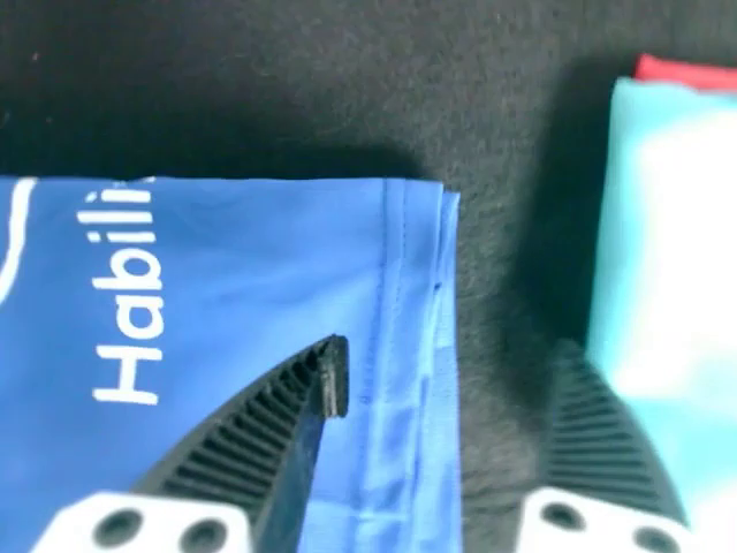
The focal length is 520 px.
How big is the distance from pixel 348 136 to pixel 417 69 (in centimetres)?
3.0

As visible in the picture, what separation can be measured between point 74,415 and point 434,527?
0.415ft

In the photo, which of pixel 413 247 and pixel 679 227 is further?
pixel 413 247

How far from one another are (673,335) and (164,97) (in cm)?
16.4

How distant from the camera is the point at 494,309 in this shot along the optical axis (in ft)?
0.572

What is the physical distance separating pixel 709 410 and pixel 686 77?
9.4 cm

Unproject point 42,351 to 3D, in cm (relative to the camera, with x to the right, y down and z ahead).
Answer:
(-10.7, 2.8, 17.5)

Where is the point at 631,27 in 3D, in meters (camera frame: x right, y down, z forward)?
(0.081, -0.073, 0.157)

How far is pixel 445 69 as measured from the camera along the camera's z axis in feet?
0.536

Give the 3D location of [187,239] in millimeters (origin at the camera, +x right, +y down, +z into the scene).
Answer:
(-56, -10, 167)

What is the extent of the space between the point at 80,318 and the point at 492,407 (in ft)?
0.463

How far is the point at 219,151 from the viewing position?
17.3 centimetres

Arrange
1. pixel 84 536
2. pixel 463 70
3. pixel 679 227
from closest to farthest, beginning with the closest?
pixel 84 536, pixel 679 227, pixel 463 70

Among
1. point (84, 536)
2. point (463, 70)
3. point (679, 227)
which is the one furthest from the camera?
point (463, 70)

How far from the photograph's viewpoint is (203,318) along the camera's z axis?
17.0 centimetres

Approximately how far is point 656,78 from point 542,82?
3.2 centimetres

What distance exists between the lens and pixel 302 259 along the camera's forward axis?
16.5 cm

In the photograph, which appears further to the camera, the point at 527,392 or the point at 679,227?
the point at 527,392

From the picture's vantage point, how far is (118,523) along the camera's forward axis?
0.247ft

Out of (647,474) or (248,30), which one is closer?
(647,474)

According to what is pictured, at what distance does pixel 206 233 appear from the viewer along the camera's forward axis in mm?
166

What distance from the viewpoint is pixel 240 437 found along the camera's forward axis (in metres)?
0.093

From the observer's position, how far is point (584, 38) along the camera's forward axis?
159mm
